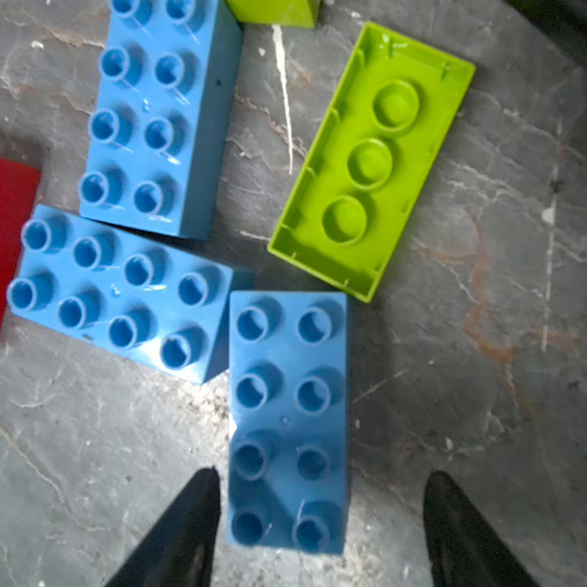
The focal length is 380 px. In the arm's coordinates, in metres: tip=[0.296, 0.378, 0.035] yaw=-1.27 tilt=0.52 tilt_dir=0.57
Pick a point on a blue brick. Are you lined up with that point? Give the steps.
Blue brick: at (287, 328)
Spot straight below the gripper: (321, 484)
Gap right in the picture ≈ -0.010 m
Gap up in the picture ≈ 0.036 m
Picture right, in the arm's axes = (cos(yaw), sin(yaw)) = (cos(-1.27), sin(-1.27)) = (0.296, -0.955)
Picture up, in the arm's axes = (-sin(yaw), cos(yaw)) = (0.955, 0.296)
Move = gap right * picture right + gap up * picture up = -0.010 * (0.296, -0.955) + 0.036 * (0.955, 0.296) = (0.031, 0.020) m
New position = tip + move = (0.296, 0.378) + (0.031, 0.020) = (0.327, 0.398) m
Length of the move = sqrt(0.031^2 + 0.020^2) = 0.037 m
Lined up (within 0.02 m)? 0.037 >= 0.02, so no
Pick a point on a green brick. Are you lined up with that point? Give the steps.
Green brick: at (405, 85)
Spot straight below the gripper: (321, 484)
Gap right in the picture ≈ 0.022 m
Gap up in the picture ≈ 0.097 m
Picture right, in the arm's axes = (cos(yaw), sin(yaw)) = (cos(-1.27), sin(-1.27)) = (0.296, -0.955)
Picture up, in the arm's axes = (-sin(yaw), cos(yaw)) = (0.955, 0.296)
Move = gap right * picture right + gap up * picture up = 0.022 * (0.296, -0.955) + 0.097 * (0.955, 0.296) = (0.099, 0.008) m
New position = tip + move = (0.296, 0.378) + (0.099, 0.008) = (0.395, 0.386) m
Length of the move = sqrt(0.099^2 + 0.008^2) = 0.099 m
Lined up (within 0.02 m)? 0.099 >= 0.02, so no
